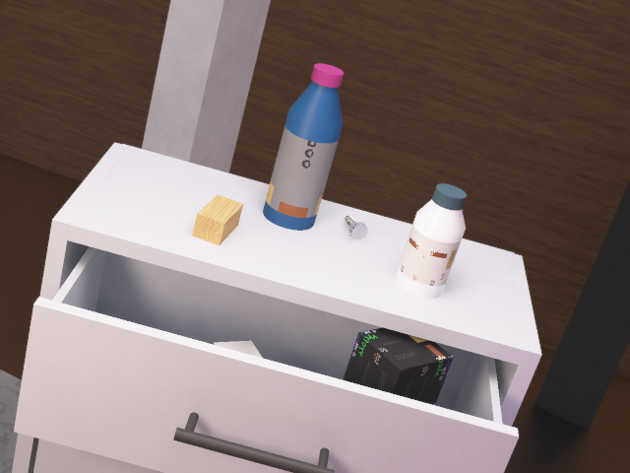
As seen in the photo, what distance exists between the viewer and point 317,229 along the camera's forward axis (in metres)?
1.067

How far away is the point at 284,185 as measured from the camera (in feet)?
3.387

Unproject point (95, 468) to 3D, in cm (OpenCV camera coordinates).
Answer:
(-22.3, 23.6, 104.2)

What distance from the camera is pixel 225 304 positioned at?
3.533 ft

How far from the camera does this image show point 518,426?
3.416 meters

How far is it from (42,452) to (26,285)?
246.6cm

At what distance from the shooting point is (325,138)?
1.009 metres

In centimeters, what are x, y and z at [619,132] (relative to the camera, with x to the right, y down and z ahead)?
(106.6, -36.3, 357.7)

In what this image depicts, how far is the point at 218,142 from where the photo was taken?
2.616 metres

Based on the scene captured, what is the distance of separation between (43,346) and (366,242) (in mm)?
360

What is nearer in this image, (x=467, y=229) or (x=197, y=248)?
(x=197, y=248)

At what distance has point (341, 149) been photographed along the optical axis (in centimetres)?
385.8

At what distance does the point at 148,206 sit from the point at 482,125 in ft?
9.214

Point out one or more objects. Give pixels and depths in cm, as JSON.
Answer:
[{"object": "block", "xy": [218, 220], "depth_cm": 97.1}]

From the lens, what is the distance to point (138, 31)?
3882 mm

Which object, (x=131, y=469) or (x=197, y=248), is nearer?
(x=197, y=248)

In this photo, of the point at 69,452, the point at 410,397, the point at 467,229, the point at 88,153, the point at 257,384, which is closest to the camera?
the point at 257,384

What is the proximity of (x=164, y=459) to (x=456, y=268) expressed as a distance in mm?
365
